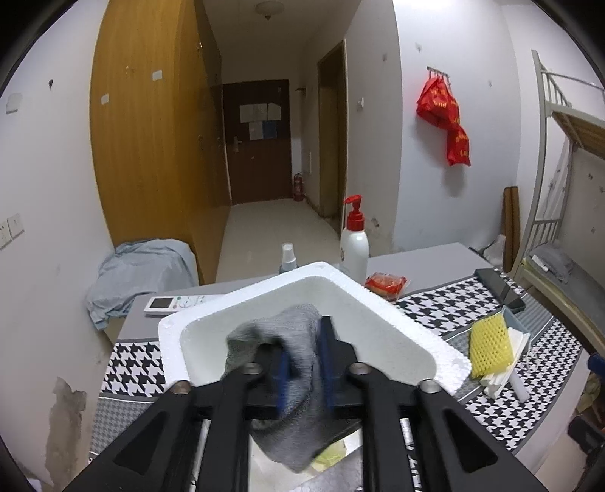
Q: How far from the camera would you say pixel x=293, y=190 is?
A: 3728 millimeters
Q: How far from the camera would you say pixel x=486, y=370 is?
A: 234 millimeters
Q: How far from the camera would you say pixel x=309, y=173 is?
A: 3257 millimeters
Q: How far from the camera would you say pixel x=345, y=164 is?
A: 2032 millimeters
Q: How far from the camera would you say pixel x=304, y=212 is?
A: 3195 millimeters
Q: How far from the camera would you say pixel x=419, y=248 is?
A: 1580 millimeters
